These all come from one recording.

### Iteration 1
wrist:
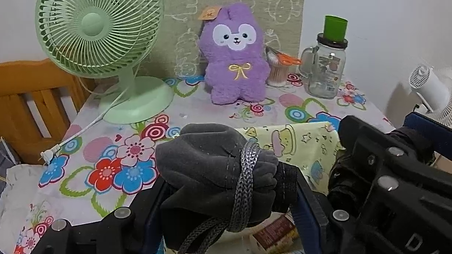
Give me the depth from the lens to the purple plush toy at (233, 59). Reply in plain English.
From the lens, the purple plush toy at (233, 59) is about 44.7 centimetres away.
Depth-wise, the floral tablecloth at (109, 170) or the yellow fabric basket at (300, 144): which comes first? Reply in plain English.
Of the floral tablecloth at (109, 170) and the yellow fabric basket at (300, 144), nearest the camera position is the yellow fabric basket.

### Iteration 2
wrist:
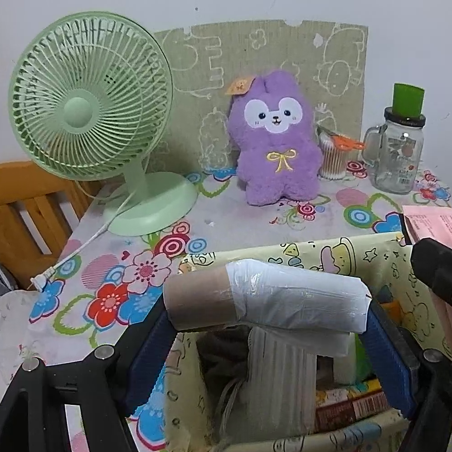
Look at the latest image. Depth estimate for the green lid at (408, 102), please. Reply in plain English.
Along the camera's viewing axis, the green lid at (408, 102) is 36.7 centimetres out.
